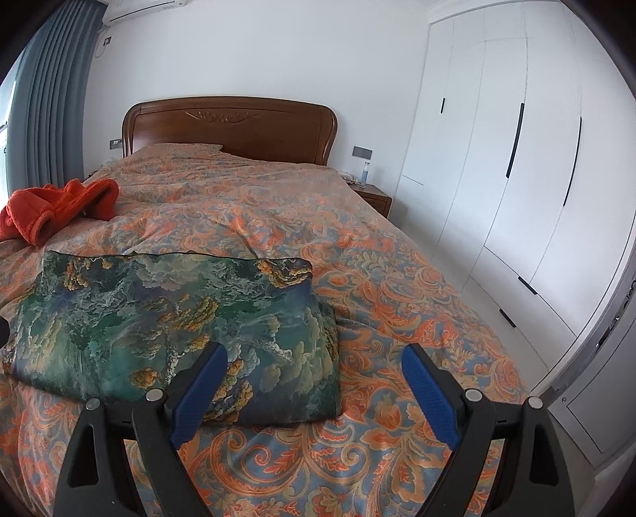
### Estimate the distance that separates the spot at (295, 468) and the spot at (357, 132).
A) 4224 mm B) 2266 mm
B

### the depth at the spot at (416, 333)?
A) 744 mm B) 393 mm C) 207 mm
B

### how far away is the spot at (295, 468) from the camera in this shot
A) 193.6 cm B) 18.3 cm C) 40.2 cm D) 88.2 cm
B

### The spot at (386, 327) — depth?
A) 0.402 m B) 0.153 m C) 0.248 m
A

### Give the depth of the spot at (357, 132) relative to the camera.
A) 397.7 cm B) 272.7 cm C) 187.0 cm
C

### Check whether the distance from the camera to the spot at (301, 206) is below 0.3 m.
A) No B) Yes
A

